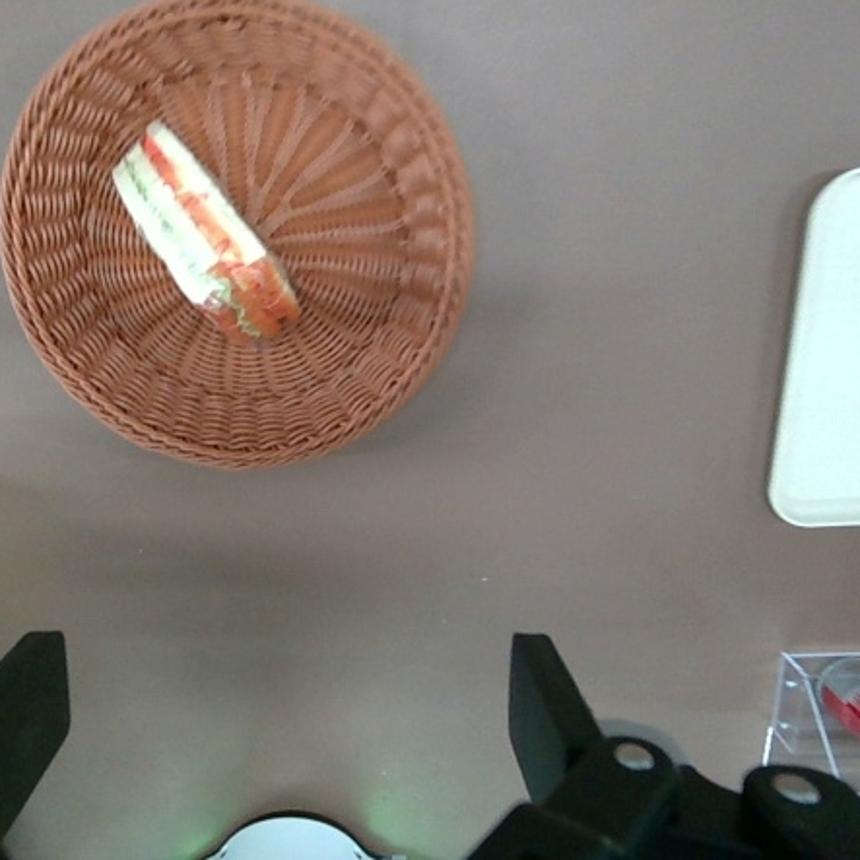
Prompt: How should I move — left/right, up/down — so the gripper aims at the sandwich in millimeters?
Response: left 66mm and up 101mm

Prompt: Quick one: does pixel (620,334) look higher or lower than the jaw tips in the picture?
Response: higher

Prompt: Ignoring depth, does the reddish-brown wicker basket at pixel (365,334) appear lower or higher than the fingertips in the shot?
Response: higher

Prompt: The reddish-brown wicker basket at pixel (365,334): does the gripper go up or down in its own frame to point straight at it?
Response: up

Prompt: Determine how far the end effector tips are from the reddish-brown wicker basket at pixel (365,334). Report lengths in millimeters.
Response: ~375mm

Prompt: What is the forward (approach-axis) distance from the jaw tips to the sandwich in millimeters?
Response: ~271mm

